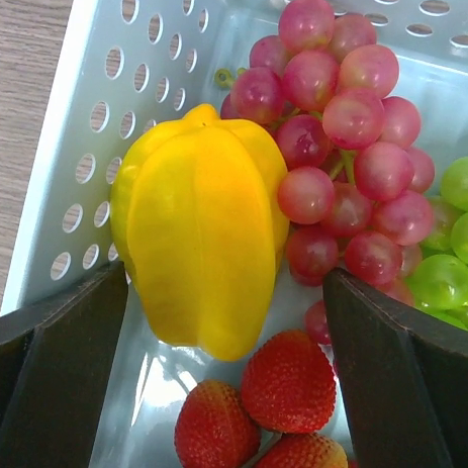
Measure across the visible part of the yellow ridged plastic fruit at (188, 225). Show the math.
Actual span ≈ 5.4 cm
Edge pixels: (112, 206), (282, 249)
Apparent span = √((282 - 112)² + (249 - 206)²) = 175 px
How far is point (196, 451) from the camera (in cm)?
14.4
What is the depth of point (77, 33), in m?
0.091
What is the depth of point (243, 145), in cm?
10.8
